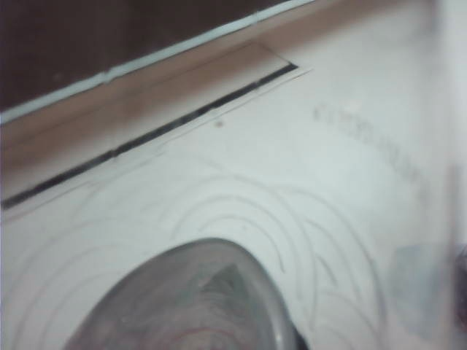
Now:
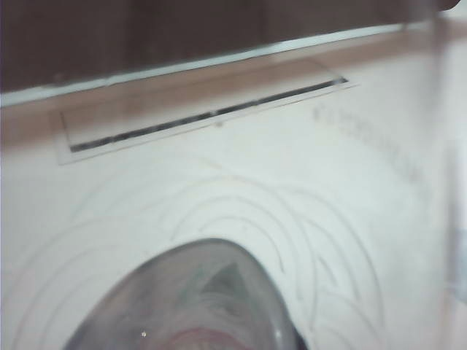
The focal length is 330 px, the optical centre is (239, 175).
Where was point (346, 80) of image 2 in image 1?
[296, 65]
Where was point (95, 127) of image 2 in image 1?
[21, 168]
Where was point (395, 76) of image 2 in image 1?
[348, 52]
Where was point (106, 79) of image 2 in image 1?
[28, 101]
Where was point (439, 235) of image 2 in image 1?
[395, 257]
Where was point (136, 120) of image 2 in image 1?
[67, 152]
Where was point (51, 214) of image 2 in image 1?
out of view
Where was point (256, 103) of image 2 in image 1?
[200, 109]
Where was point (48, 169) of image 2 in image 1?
out of view
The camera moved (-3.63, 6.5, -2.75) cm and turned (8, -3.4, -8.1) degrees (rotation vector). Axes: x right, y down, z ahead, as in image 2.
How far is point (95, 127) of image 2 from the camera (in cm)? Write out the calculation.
Same point in image 1: (21, 168)
Lens distortion: small
Corrected for the turn = (21, 168) rotated by (-8, 3.4, 8.1) degrees = (48, 185)
Shift in y = 185 - 127 = 58 px
Pixels from centre = 185 - 175 = 10 px
Depth = (focal length * move down - pixels from centre * move ahead) / shift = (330 * 6.5 - 10 * (-2.75)) / 58 = (2145 - (-27.5)) / 58 = 2172.5 / 58 = 37.5 cm
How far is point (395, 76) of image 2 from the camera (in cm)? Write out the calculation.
Same point in image 1: (348, 52)
Lens distortion: small
Corrected for the turn = (348, 52) rotated by (-8, 3.4, 8.1) degrees = (378, 117)
Shift in y = 117 - 76 = 41 px
Pixels from centre = 117 - 175 = -58 px
Depth = (focal length * move down - pixels from centre * move ahead) / shift = (330 * 6.5 - (-58) * (-2.75)) / 41 = (2145 - 159.5) / 41 = 1985.5 / 41 = 48.4 cm
